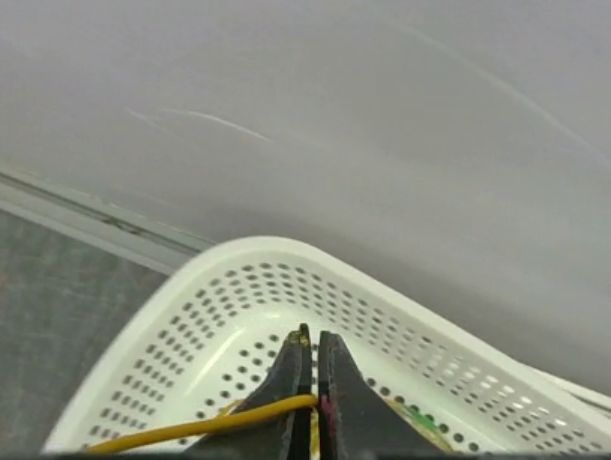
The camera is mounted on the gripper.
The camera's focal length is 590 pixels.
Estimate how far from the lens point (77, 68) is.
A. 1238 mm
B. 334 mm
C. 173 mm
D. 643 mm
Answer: B
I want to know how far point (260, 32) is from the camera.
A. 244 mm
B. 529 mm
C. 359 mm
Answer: A
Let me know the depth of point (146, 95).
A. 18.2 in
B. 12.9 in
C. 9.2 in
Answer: B
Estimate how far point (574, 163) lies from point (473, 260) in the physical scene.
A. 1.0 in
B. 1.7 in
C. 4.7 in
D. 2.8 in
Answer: C
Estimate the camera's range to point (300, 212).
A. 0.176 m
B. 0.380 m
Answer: B
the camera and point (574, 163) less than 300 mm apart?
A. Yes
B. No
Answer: A
